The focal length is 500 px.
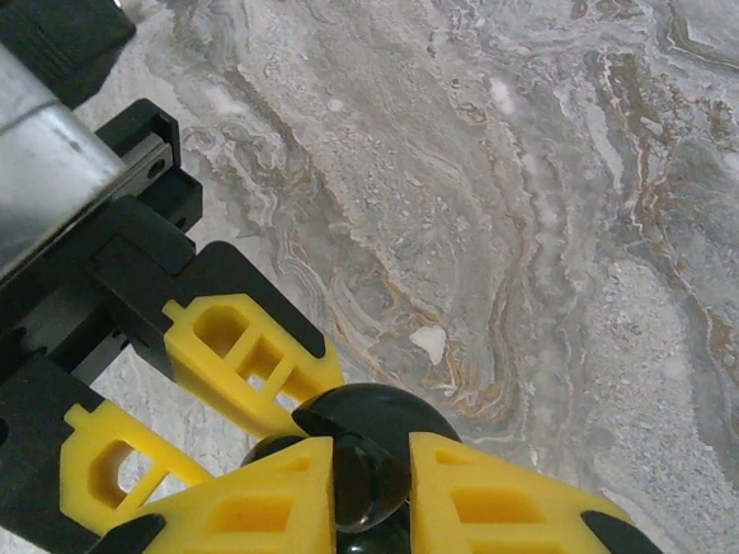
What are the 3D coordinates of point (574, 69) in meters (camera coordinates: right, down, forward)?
(0.141, -0.143, 0.339)

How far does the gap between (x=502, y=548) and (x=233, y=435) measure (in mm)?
229

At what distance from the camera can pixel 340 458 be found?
0.093 m

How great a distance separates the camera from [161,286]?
0.120 metres

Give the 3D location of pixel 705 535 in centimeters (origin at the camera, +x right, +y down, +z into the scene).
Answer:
(15.5, 11.9, 22.8)

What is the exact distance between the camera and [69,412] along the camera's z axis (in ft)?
0.350

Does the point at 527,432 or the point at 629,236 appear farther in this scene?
the point at 629,236

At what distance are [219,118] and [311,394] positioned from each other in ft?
0.896

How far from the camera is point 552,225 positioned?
0.295 meters

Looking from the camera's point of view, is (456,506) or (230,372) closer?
(456,506)

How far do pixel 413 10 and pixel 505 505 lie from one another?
38.2cm

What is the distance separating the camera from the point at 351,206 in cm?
31.1

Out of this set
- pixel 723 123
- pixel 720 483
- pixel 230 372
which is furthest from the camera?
pixel 723 123

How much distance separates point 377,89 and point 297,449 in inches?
12.09

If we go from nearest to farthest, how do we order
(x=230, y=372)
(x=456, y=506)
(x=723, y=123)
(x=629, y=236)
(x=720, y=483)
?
(x=456, y=506) < (x=230, y=372) < (x=720, y=483) < (x=629, y=236) < (x=723, y=123)

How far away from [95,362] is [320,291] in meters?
0.154

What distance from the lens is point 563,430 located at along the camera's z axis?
25.1 cm

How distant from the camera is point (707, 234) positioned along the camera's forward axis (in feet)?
0.934

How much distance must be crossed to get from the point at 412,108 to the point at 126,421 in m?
0.283

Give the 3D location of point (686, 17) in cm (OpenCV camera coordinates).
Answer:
(22.6, -18.5, 34.9)

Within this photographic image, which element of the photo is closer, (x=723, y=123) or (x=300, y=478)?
(x=300, y=478)

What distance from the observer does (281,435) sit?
0.119 m

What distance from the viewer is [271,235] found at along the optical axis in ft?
1.009
